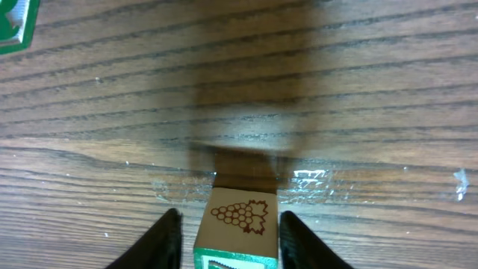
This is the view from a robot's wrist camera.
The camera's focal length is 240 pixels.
The alignment correction needed for the green-bordered cube at pixel (13, 19) in the gripper frame is 7.1 cm left and 7.2 cm up.
The separate green-topped cube at pixel (236, 239) is located 1.0 cm from the end effector's fingertips.
